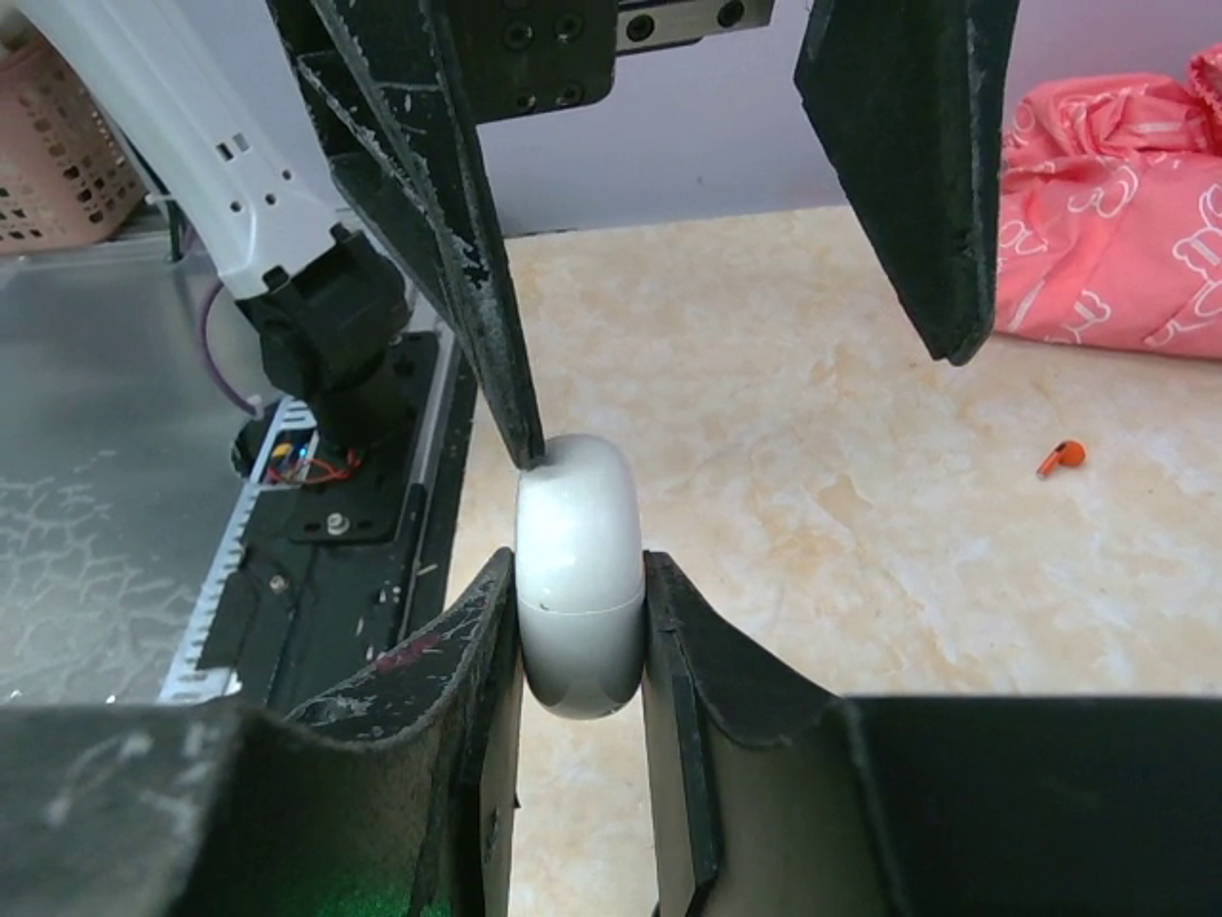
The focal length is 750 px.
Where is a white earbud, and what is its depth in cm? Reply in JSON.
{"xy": [579, 562], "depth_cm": 11.1}
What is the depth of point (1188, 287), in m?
0.46
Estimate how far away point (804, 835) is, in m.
0.05
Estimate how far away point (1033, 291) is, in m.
0.50
